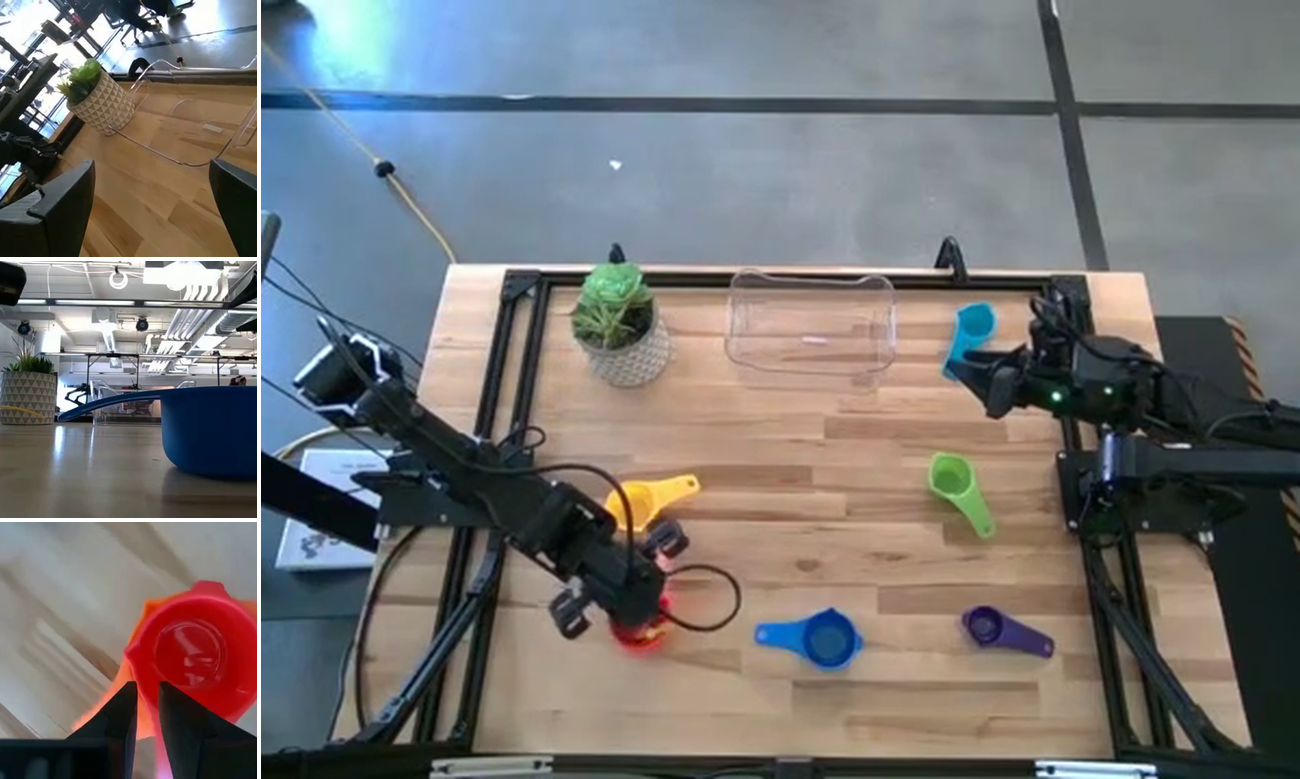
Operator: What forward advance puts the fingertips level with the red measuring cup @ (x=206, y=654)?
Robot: That'd be 5.6 cm.
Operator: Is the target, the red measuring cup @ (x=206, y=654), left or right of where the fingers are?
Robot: I'm going with right.
